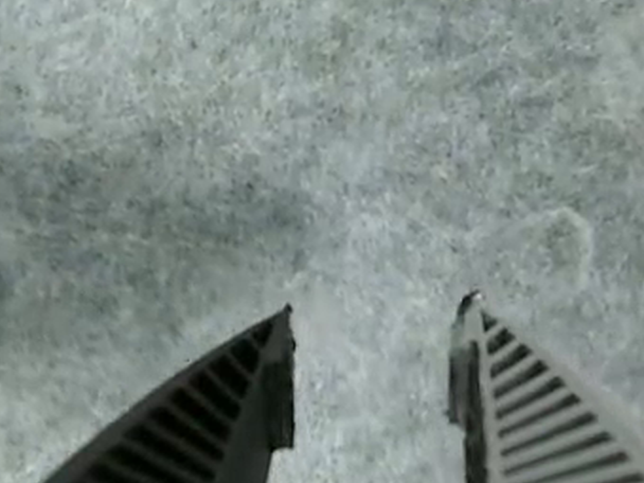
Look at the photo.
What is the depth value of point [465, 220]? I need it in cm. It's roughly 16.6 cm from the lens.
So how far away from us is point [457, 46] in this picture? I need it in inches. Approximately 6.6 in.
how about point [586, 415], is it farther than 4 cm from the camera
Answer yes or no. yes
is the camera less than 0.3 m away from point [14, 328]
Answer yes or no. yes
